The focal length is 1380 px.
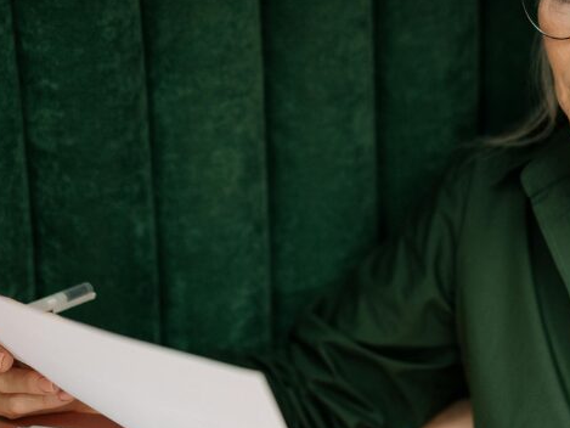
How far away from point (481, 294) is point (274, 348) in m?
0.32

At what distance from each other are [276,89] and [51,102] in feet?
0.91

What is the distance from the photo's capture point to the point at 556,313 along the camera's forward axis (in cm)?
148

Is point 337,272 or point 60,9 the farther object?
point 337,272

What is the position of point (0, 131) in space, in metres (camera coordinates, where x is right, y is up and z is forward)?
(-0.30, 0.09, 1.48)

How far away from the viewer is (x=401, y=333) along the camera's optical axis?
1.60 m

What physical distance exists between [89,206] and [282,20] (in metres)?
0.31

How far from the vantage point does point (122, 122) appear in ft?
5.01

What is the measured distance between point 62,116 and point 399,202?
18.2 inches

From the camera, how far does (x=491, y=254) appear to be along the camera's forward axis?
1534 mm

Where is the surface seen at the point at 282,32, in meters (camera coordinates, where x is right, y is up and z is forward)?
(0.00, 0.21, 1.61)

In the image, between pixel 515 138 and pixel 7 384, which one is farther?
pixel 515 138

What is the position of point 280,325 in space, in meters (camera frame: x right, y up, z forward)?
(-0.01, -0.14, 1.73)

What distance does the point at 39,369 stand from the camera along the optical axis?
1148mm

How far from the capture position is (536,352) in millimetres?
1468

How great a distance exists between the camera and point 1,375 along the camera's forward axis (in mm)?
1334

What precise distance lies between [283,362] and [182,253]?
17 centimetres

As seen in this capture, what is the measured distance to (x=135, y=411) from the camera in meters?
1.07

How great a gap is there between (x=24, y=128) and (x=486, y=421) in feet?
1.95

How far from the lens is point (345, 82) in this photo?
165cm
